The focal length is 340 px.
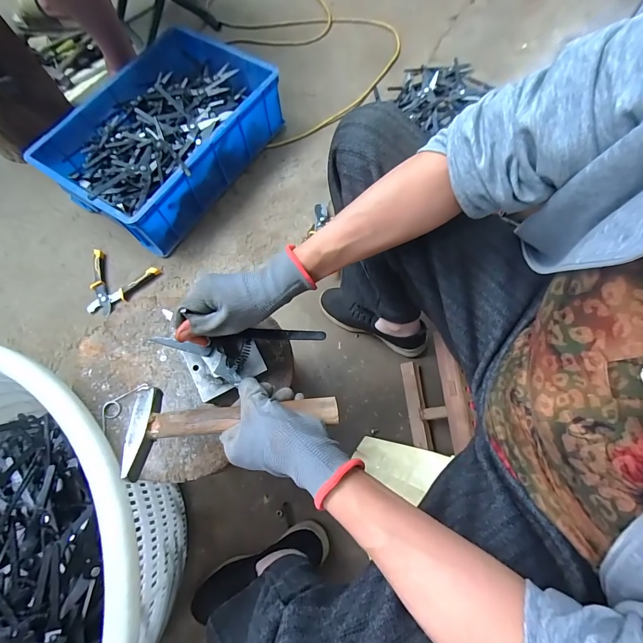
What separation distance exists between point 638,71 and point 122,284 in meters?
0.90

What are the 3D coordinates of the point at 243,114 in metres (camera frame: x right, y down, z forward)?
(-0.177, -0.473, 0.786)

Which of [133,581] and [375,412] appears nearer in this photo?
[133,581]

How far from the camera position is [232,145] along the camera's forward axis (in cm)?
81.2

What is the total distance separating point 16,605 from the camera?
0.47 metres

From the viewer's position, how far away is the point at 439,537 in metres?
0.26

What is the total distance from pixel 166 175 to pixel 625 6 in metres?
1.48

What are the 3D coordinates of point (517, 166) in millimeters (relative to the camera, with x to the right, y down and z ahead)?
(148, -117, 260)

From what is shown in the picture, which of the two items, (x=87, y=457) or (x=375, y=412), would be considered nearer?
(x=87, y=457)

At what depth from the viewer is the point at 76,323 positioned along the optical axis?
79.2cm

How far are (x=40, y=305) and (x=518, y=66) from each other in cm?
143.8

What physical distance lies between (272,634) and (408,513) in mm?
136

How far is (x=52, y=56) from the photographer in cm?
105.4

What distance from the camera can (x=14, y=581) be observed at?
1.583ft

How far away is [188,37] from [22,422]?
0.96 metres

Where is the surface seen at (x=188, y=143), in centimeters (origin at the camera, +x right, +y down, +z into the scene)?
(-30.0, -40.1, 77.5)

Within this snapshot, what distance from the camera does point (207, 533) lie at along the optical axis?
2.075ft

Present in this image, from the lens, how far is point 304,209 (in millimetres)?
848

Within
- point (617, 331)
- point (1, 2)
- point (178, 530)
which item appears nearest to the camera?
point (617, 331)

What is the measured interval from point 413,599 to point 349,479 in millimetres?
85

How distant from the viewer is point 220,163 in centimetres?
81.4

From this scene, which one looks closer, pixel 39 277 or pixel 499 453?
pixel 499 453

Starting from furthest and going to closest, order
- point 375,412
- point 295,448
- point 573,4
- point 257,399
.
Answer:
point 573,4, point 375,412, point 257,399, point 295,448
